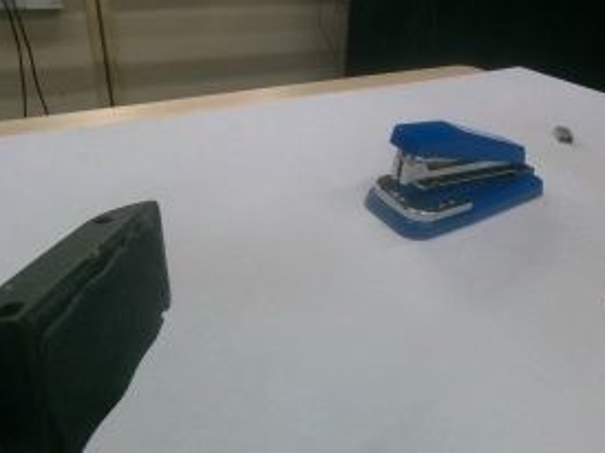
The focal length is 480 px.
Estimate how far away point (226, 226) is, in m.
0.286
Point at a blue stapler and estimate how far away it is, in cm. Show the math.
Location: (460, 177)
Endpoints: (454, 124), (454, 228)
Size in pixels = 228 − 124 = 104 px
True size ≈ 6.7 cm
Depth = focal length × true size / size in pixels = 480 × 6.7 / 104 = 30.9 cm
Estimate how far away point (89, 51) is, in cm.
135.0
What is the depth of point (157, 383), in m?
0.185
